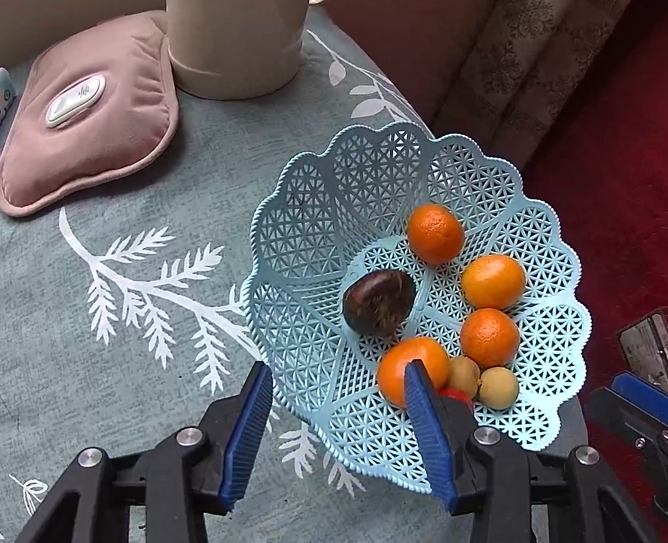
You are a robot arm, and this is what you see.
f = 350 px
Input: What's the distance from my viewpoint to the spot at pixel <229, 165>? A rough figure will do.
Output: It's about 237 mm away.
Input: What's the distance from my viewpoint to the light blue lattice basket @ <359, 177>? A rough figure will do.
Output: 221 mm or so.
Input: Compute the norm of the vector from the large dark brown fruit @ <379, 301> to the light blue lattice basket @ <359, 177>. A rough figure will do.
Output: Looks like 87 mm.
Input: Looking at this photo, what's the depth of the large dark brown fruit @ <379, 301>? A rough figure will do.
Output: About 178 mm from the camera.
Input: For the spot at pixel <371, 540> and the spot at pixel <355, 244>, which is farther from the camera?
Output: The spot at pixel <355, 244>, I'd say.
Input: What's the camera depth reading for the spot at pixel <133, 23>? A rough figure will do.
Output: 231 mm or so.
